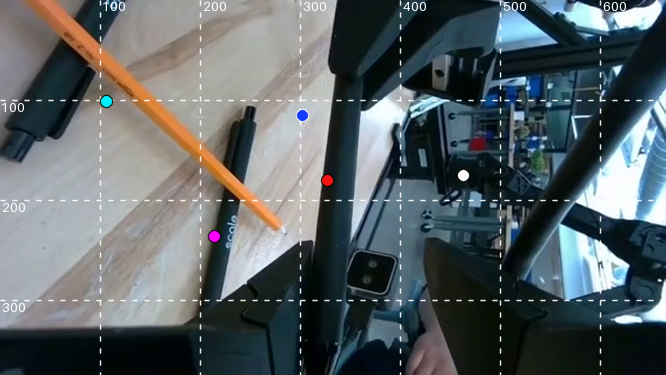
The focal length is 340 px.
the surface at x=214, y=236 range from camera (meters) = 0.180
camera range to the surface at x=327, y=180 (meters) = 0.097
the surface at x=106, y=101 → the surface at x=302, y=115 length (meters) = 0.143
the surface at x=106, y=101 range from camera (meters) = 0.131
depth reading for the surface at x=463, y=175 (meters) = 0.715
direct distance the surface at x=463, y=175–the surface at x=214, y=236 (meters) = 0.635
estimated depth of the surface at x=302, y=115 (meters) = 0.257
